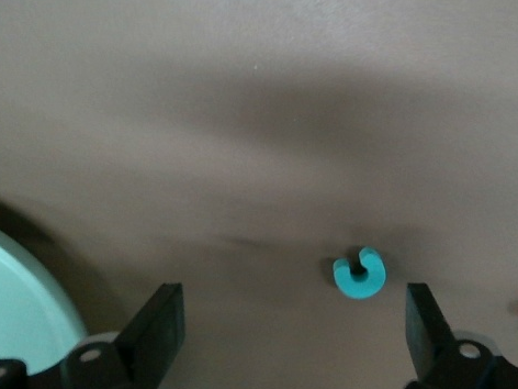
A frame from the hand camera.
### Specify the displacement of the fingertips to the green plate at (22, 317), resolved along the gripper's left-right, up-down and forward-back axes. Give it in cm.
To get to the green plate: 13.2 cm left, 2.7 cm down and 3.4 cm forward.

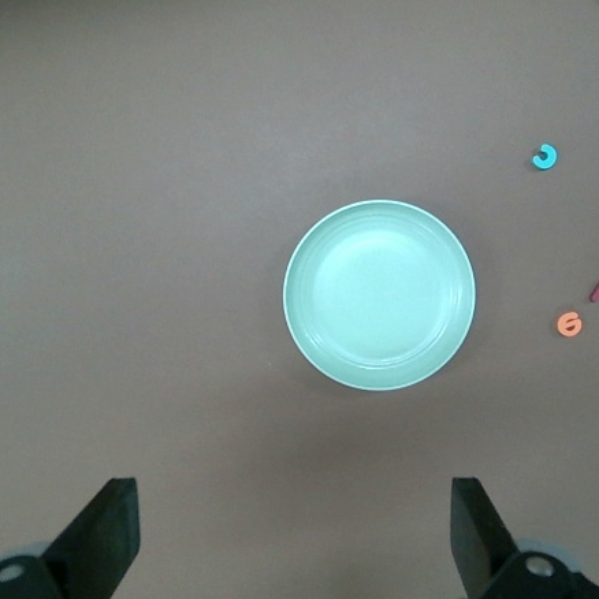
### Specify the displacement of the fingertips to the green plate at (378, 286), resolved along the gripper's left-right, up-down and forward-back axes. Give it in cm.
To get to the green plate: 6.1 cm right, 3.0 cm up and 40.2 cm forward.

